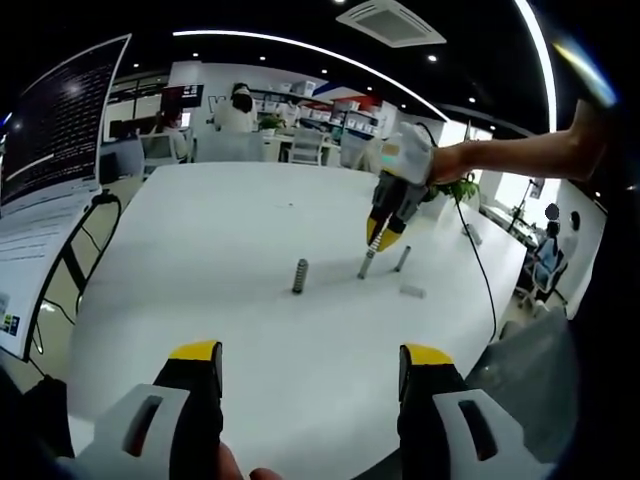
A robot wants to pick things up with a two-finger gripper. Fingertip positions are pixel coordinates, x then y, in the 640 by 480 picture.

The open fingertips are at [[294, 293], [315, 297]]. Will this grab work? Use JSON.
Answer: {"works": false, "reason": "misses"}

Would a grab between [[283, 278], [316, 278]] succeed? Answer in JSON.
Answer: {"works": true}

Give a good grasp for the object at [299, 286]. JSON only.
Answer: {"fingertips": [[282, 285], [315, 272]]}

